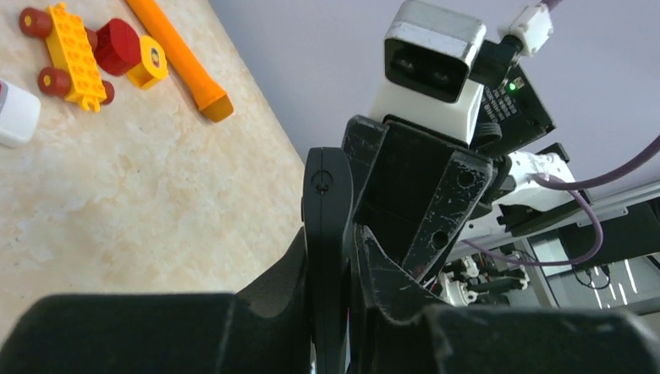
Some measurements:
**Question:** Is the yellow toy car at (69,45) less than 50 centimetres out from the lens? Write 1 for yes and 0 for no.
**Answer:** 1

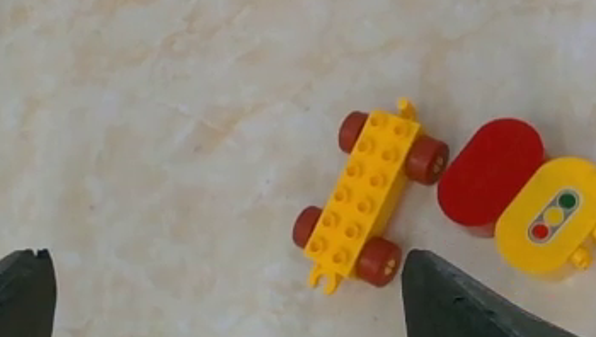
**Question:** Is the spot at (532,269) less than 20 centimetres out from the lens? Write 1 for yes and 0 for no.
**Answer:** 0

